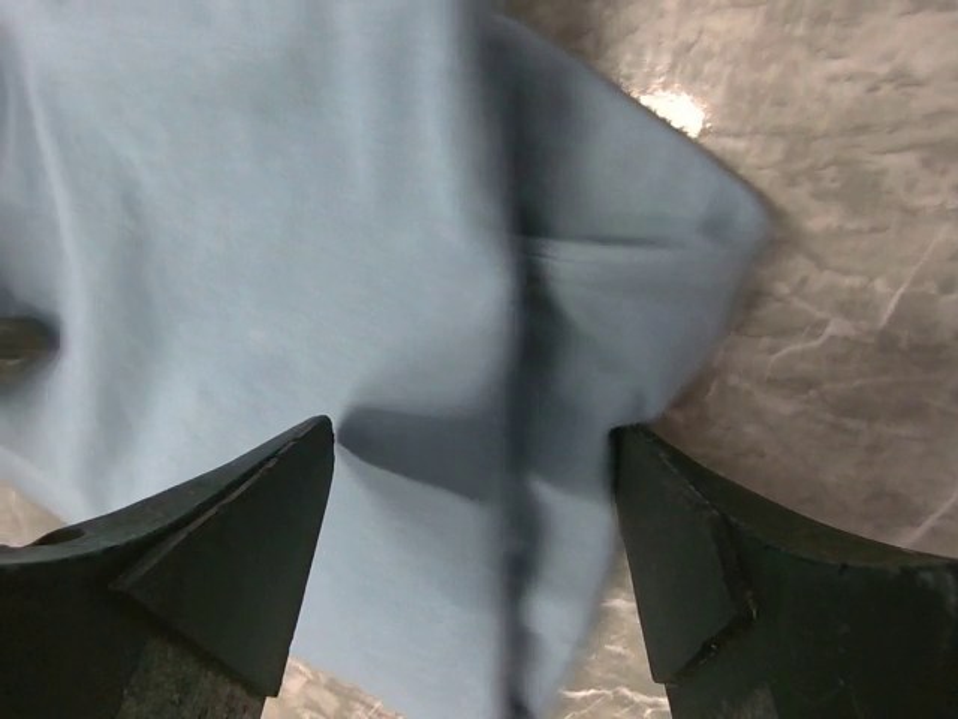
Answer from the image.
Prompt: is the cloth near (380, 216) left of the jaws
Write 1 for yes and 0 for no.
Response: 1

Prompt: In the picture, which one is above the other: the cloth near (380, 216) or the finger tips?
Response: the cloth near (380, 216)

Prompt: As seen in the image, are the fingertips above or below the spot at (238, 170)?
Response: below

